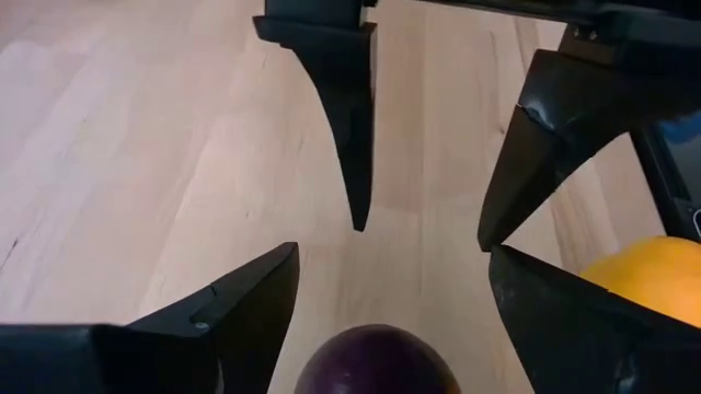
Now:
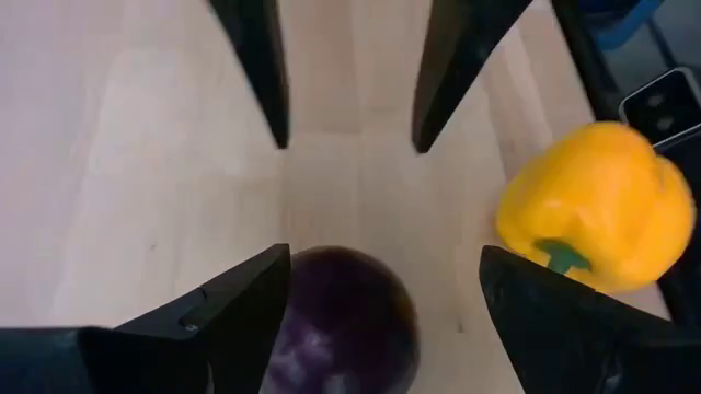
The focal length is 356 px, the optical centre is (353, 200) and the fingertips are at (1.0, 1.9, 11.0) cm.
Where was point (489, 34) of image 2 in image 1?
[568, 161]
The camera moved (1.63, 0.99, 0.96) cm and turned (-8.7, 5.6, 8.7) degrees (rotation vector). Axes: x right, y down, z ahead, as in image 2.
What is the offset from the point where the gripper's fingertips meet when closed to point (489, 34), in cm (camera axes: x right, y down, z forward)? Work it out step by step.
Same point in image 1: (568, 161)
Lens distortion: small
Without the rotation = (568, 161) rotated by (8.7, -5.6, -8.7) degrees = (517, 79)
Disparity in y = 79 - 34 = 45 px
Pixels from centre = 79 - 200 = -121 px
Depth = (focal length · move down - pixels from centre · move ahead) / disparity = (356 · 0.99 - (-121) · 0.96) / 45 = (352.44 - (-116.16)) / 45 = 468.6 / 45 = 10.4 cm
Right of the camera = (x - centre x) · depth / focal length = (489 - 353) · 10.4 / 356 = 4.0 cm
Down from the camera = (y - centre y) · depth / focal length = (34 - 200) · 10.4 / 356 = -4.8 cm
From the fingertips = (right, down, depth) - fingertips = (4.0, -4.8, 10.4) - (1.0, 1.9, 11.0) = (3.0, -6.7, -0.6) cm
If I closed now, would that point be between the fingertips? no
